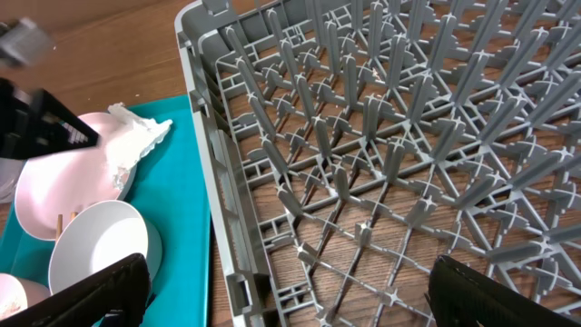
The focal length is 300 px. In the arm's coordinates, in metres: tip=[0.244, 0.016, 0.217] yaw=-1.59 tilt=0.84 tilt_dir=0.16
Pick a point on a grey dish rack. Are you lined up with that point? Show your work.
Grey dish rack: at (398, 96)
Spot straight below the gripper: (331, 279)
Gap right in the picture ≈ 0.088 m
Gap up in the picture ≈ 0.201 m
Picture right, in the arm's axes = (cos(yaw), sin(yaw)) = (cos(-1.59), sin(-1.59)) = (-0.019, -1.000)
Picture up, in the arm's axes = (-sin(yaw), cos(yaw)) = (1.000, -0.019)
Move = gap right × picture right + gap up × picture up = 0.088 × (-0.019, -1.000) + 0.201 × (1.000, -0.019) = (0.199, -0.092) m
Target = tip + move = (0.244, 0.016) + (0.199, -0.092) = (0.443, -0.076) m
Length of the move = √(0.199² + (-0.092)²) = 0.219 m
Lined up (within 0.02 m)? 0.219 ≥ 0.02, so no
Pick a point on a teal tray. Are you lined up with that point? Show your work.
Teal tray: at (168, 196)
Spot straight below the gripper: (331, 279)
Gap right in the picture ≈ -0.203 m
Gap up in the picture ≈ 0.099 m
Picture right, in the arm's axes = (cos(yaw), sin(yaw)) = (cos(-1.59), sin(-1.59)) = (-0.019, -1.000)
Picture up, in the arm's axes = (-sin(yaw), cos(yaw)) = (1.000, -0.019)
Move = gap right × picture right + gap up × picture up = -0.203 × (-0.019, -1.000) + 0.099 × (1.000, -0.019) = (0.103, 0.201) m
Target = tip + move = (0.244, 0.016) + (0.103, 0.201) = (0.347, 0.217) m
Length of the move = √(0.103² + 0.201²) = 0.226 m
Lined up (within 0.02 m)? 0.226 ≥ 0.02, so no
